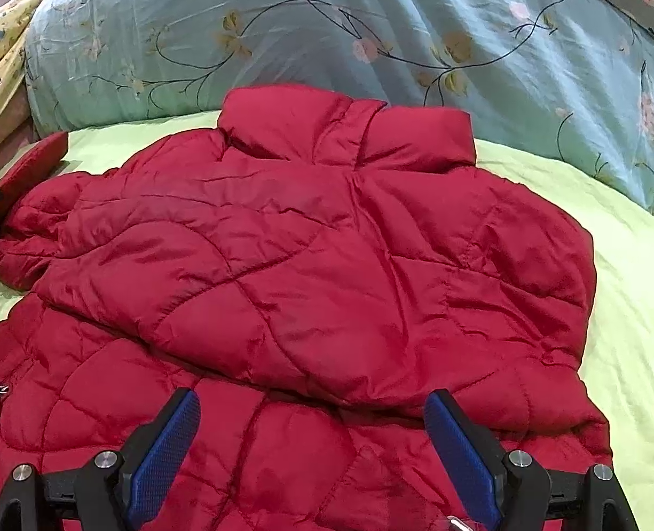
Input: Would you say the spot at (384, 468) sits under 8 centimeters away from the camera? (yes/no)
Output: no
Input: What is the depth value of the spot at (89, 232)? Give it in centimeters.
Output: 20.5
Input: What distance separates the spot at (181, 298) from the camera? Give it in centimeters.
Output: 16.7
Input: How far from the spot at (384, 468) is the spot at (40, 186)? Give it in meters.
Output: 0.448
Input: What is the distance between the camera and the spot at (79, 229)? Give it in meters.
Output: 0.207
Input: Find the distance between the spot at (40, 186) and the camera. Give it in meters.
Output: 0.278
